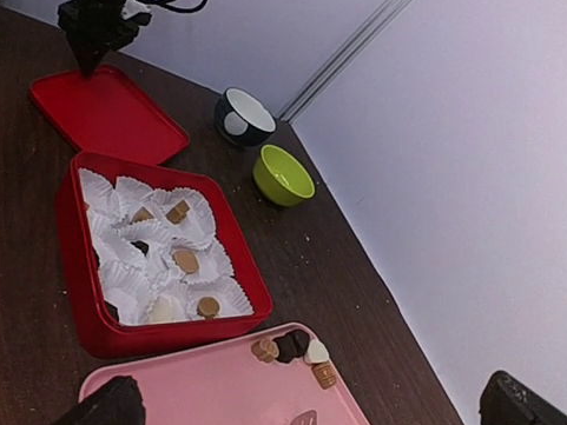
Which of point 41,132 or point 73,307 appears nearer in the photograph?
point 73,307

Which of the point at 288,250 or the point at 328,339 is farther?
the point at 288,250

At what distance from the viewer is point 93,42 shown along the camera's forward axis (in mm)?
430

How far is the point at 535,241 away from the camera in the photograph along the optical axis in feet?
1.967

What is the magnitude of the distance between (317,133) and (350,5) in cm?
31.8

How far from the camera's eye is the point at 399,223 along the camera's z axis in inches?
30.81

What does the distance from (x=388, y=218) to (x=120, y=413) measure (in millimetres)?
757

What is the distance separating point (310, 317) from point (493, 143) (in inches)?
18.56

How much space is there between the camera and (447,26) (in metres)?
0.758

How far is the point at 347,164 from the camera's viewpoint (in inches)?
34.80

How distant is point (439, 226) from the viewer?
2.380 ft

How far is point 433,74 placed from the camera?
0.771 meters

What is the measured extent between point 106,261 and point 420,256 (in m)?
0.586

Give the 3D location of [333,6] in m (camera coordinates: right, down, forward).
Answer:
(0.106, -0.455, 0.799)

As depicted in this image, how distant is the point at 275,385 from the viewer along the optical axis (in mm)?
399

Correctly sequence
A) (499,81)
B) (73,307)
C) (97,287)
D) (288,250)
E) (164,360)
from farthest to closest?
1. (499,81)
2. (288,250)
3. (164,360)
4. (73,307)
5. (97,287)

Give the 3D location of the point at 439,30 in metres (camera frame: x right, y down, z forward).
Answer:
(0.341, -0.401, 0.770)

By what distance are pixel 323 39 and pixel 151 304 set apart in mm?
749

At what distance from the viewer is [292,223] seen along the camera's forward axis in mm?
661

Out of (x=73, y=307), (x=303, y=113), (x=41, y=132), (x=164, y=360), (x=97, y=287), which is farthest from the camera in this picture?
(x=303, y=113)

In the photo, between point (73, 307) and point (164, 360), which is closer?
point (73, 307)

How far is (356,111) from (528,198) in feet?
1.426

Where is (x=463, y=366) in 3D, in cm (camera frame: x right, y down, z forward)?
(32.7, 28.8, 64.7)
